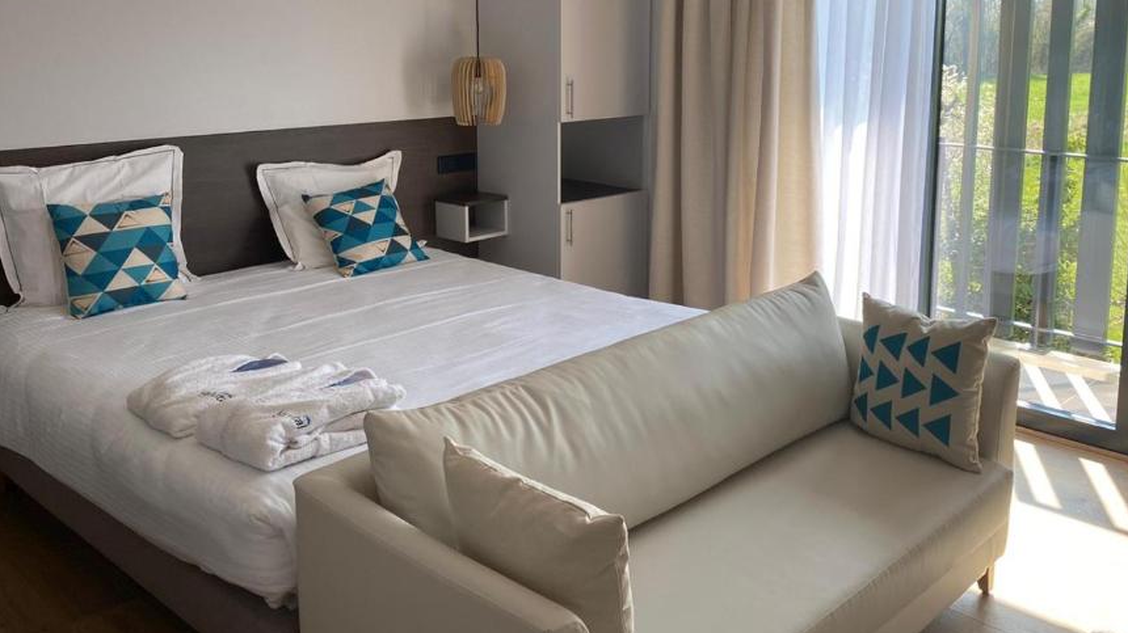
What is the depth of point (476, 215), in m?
4.80
